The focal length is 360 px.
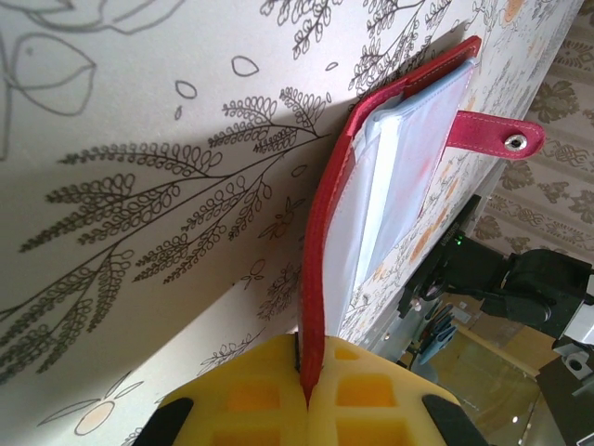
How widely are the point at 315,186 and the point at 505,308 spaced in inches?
14.63

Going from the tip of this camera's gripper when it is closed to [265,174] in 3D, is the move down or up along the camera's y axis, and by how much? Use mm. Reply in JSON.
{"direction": "up", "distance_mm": 46}

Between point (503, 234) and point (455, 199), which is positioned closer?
point (455, 199)

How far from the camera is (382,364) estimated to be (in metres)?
0.07

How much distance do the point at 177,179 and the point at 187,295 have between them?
0.03 metres

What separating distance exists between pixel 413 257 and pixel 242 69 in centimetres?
29.3

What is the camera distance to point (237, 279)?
10.0cm

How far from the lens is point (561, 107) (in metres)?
0.55

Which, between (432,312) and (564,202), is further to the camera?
(432,312)

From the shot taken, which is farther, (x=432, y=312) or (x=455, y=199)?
(x=432, y=312)

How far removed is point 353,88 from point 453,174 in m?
0.22

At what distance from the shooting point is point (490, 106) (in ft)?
0.91

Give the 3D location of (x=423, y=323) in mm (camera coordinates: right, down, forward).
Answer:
(280, 227, 817)

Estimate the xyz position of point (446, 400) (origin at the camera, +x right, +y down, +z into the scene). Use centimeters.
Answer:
(2.5, 3.0, 6.1)

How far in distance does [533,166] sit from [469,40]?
60.2 centimetres

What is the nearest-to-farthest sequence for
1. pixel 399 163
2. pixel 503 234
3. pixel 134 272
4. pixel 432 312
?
pixel 134 272
pixel 399 163
pixel 503 234
pixel 432 312

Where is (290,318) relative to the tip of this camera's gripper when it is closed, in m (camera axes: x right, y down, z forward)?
(-0.006, 0.004, 0.055)

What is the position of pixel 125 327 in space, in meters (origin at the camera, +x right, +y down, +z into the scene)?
(-0.036, 0.021, 0.074)

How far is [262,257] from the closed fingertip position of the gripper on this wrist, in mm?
30

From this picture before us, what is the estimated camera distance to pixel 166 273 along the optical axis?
0.250ft

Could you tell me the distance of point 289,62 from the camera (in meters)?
0.07

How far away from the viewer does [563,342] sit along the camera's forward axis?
0.84 meters

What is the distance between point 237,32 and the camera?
61mm

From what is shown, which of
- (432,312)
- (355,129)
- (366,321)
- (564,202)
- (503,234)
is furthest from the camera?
(432,312)

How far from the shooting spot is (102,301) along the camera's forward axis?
0.07m

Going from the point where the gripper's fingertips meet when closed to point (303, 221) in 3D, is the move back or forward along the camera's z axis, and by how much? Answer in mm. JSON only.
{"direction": "forward", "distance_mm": 22}

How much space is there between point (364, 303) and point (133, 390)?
188 mm
